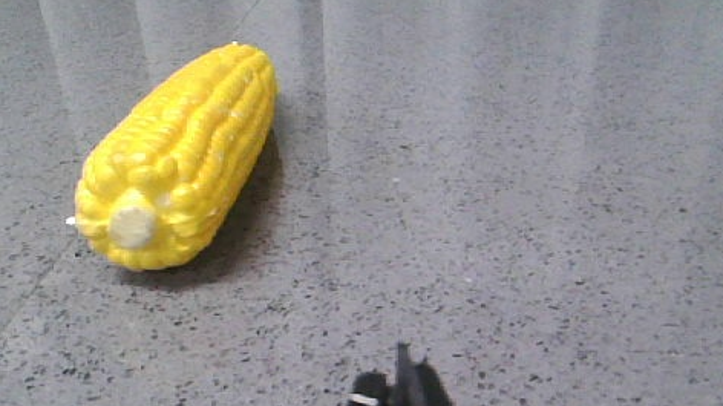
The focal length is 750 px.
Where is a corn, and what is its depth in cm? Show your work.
Location: (161, 184)
Endpoints: (123, 119), (241, 187)
Size in pixels = √((241 − 123)² + (187 − 119)²) = 136 px
True size ≈ 4.7 cm
Distance from the camera = focal length × true size ÷ size in pixels = 750 × 4.7 ÷ 136 = 25.9 cm
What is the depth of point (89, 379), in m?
0.221
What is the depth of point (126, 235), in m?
0.242
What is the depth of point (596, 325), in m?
0.241
